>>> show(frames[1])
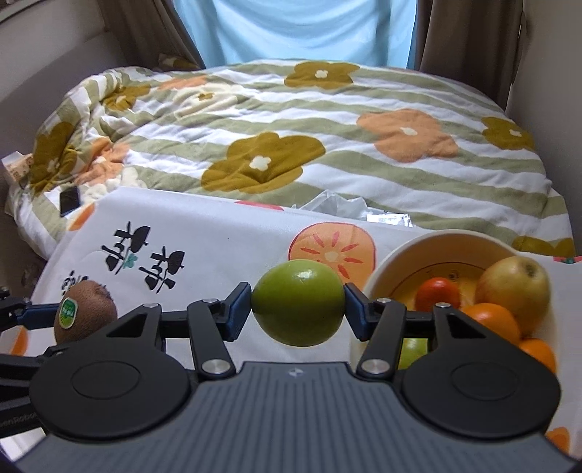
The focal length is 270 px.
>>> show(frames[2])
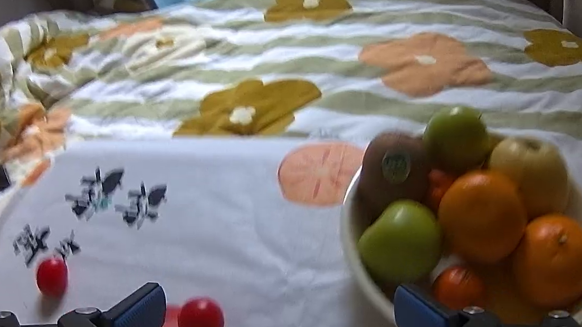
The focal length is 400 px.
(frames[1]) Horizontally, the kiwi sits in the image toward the left.
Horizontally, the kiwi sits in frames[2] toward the right.
